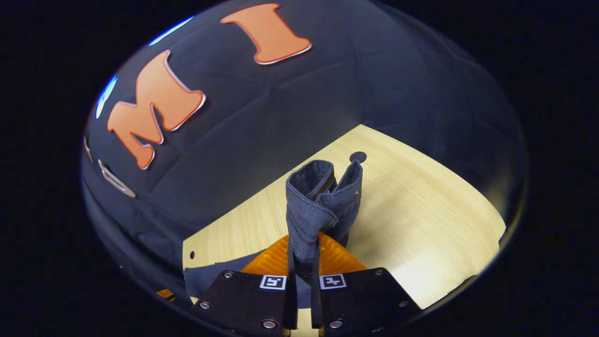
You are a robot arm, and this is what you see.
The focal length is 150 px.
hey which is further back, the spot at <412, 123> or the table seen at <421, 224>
The spot at <412, 123>
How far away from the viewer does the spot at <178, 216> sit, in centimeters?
48.6 centimeters
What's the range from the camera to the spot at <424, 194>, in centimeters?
24.9 centimeters
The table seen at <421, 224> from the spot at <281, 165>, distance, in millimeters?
459 millimeters
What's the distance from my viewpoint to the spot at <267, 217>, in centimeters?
43.7 centimeters
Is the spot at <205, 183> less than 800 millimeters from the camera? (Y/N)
Y
